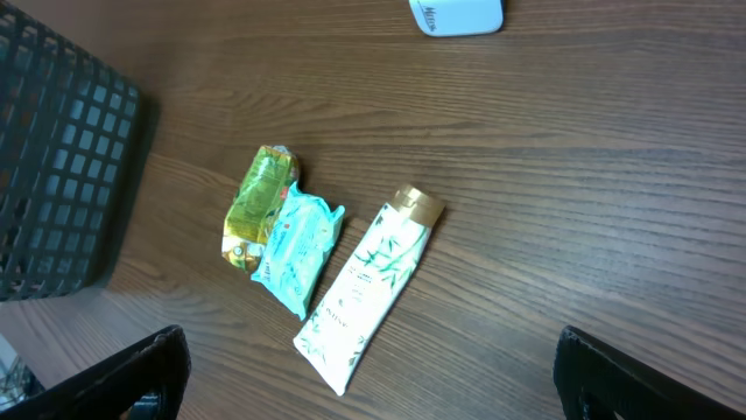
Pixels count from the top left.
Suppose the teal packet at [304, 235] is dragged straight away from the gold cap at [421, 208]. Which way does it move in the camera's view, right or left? left
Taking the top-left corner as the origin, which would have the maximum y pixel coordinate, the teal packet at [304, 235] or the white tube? the white tube
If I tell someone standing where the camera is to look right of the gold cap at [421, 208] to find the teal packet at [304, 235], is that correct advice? no
